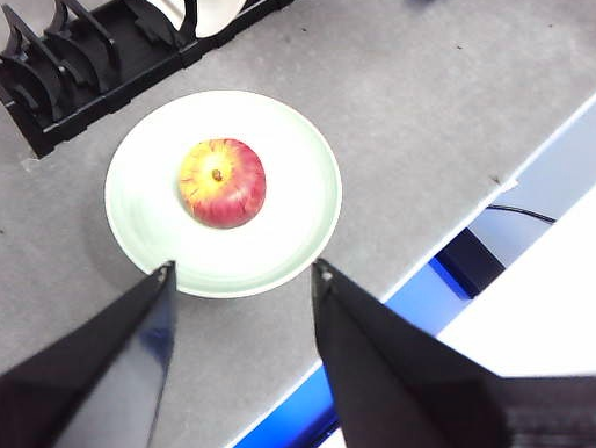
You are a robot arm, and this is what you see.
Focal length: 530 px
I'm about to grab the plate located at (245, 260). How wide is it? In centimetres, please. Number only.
20.0

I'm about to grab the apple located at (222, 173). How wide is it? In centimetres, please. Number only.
6.9

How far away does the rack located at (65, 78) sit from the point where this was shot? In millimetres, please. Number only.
455

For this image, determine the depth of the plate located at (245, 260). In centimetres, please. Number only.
43.6

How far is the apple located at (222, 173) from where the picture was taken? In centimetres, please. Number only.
41.3

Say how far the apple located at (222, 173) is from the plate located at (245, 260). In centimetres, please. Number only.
7.8

